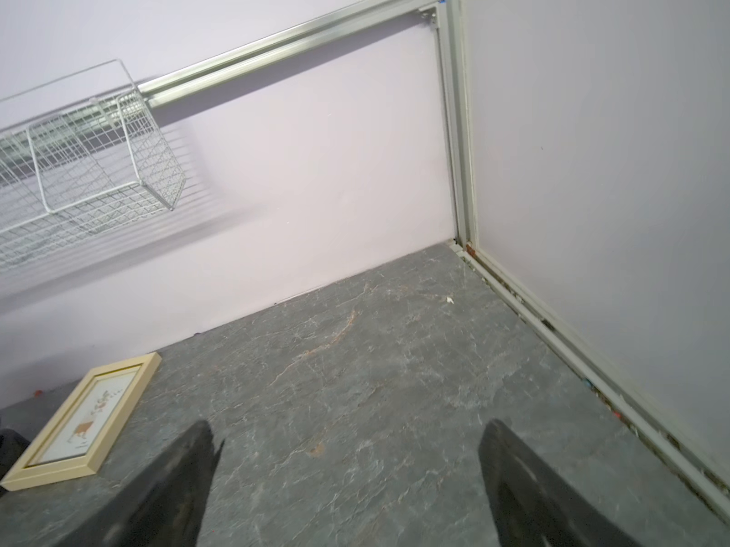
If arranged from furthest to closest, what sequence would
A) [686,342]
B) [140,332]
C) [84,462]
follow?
1. [140,332]
2. [84,462]
3. [686,342]

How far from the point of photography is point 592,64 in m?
0.321

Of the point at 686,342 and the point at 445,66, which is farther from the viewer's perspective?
the point at 445,66

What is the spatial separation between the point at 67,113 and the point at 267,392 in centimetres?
47.4

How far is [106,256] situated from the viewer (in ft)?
1.705

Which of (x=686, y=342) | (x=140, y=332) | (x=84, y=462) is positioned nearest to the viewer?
(x=686, y=342)

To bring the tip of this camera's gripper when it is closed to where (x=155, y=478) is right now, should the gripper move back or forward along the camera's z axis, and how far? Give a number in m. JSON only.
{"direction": "back", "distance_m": 0.027}

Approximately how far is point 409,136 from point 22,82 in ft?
1.928

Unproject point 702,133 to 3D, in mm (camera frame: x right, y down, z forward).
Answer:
(261, -102, 260)

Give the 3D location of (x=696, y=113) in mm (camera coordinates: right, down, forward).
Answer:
(256, -117, 259)

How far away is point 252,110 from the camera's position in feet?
1.578

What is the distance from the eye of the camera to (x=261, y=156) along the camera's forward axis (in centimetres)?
51.3

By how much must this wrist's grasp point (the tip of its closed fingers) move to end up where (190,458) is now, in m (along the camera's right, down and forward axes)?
(-0.044, -0.004, -0.016)

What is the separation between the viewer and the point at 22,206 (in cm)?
44.3

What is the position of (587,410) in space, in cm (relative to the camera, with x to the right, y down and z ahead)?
(23.0, 13.3, 34.2)

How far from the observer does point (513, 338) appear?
43.0 centimetres

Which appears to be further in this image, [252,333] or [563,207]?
[252,333]

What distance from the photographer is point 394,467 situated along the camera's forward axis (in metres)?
0.332

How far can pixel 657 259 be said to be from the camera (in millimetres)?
329

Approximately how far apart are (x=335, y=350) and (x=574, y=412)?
0.993ft

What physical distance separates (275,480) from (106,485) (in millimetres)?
257

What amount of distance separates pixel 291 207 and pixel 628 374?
1.763 ft

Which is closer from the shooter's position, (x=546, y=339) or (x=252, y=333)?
(x=546, y=339)

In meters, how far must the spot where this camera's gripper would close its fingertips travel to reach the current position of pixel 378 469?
0.280

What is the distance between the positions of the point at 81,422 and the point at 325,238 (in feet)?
1.671

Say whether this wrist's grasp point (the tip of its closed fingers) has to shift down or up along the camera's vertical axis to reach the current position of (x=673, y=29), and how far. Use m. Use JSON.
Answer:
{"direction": "up", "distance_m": 0.226}

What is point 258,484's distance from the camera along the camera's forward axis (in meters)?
0.348
